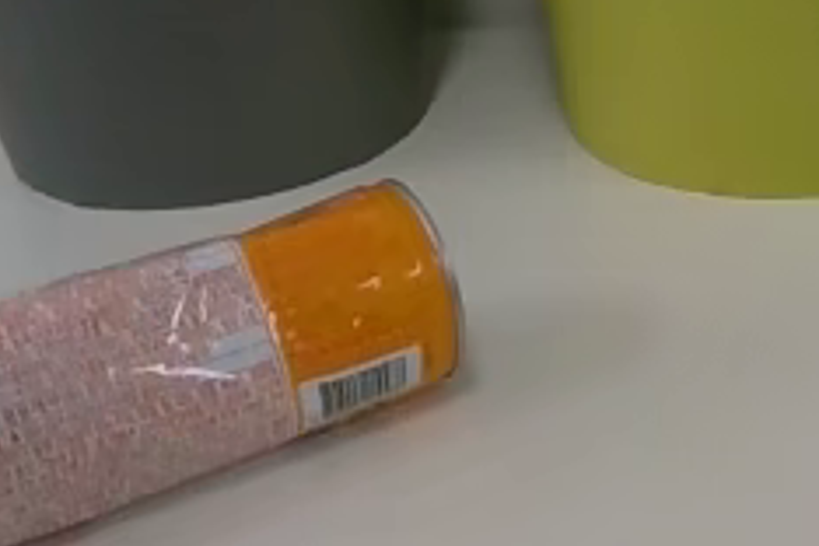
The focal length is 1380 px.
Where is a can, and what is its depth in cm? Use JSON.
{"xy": [71, 404], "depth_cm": 29.0}
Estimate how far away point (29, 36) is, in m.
0.423
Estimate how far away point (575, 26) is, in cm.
44.1
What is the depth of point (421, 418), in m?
0.347
